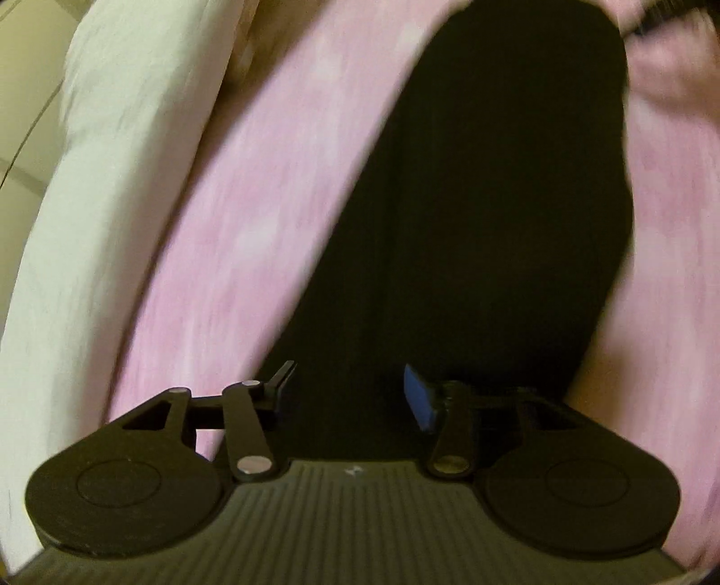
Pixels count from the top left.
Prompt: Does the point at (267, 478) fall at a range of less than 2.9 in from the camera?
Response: Yes

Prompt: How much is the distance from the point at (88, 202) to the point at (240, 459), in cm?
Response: 49.6 cm

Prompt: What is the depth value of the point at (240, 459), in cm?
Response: 6.2 cm

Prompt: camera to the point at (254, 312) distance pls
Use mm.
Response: 323 mm

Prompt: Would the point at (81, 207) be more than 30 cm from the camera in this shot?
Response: Yes

